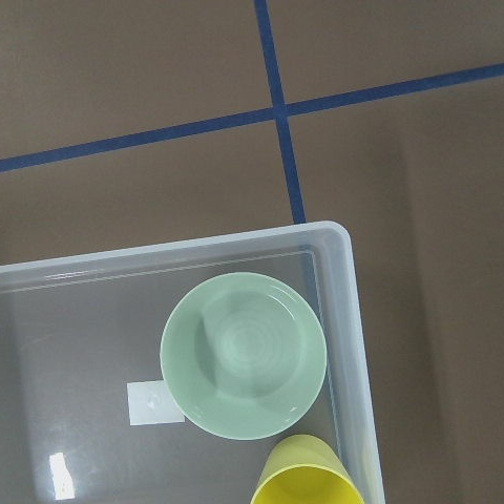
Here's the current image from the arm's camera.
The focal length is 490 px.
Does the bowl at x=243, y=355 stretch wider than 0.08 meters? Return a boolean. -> True
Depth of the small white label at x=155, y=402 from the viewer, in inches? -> 15.6 inches.
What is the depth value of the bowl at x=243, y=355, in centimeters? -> 38.8 centimeters.
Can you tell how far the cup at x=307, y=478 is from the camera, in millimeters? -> 371 millimeters.
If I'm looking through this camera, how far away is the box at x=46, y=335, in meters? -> 0.401 meters.
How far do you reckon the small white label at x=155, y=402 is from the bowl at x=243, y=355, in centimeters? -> 8.2 centimeters.
